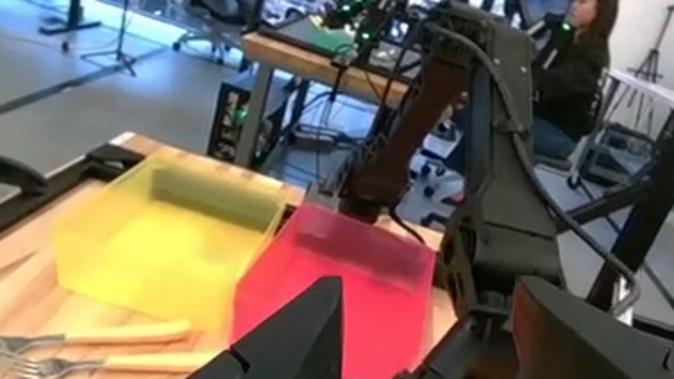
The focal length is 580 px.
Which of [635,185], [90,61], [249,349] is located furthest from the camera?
[90,61]

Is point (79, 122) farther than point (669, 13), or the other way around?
point (669, 13)

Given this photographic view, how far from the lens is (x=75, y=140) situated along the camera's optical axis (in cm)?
278.1

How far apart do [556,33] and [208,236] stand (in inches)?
88.27

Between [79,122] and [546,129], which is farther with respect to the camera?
[79,122]

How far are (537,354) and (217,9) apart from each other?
438.4 cm

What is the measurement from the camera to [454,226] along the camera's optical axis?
1.305 ft

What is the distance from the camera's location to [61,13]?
4.50 m

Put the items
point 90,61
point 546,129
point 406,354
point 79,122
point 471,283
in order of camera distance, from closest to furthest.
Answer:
point 471,283 < point 406,354 < point 546,129 < point 79,122 < point 90,61

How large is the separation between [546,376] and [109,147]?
85.3 centimetres

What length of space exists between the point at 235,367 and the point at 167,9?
4838 mm

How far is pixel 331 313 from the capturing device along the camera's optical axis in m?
0.09

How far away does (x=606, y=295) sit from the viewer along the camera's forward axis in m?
0.77

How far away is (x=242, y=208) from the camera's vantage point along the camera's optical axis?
31.25 inches

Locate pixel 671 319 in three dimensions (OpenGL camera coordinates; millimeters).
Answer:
(1832, -711, -3021)

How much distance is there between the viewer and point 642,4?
442.1 centimetres

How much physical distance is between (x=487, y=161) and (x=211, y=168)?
0.52 metres

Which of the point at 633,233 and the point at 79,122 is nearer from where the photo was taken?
the point at 633,233

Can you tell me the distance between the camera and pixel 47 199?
0.69 m

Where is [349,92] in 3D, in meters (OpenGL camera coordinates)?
(0.048, 0.344, -2.067)

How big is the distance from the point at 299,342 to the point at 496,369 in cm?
29.7

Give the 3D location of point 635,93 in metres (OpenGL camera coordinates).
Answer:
(2.324, 0.744, -4.352)

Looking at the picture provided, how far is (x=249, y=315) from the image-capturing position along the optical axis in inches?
21.11
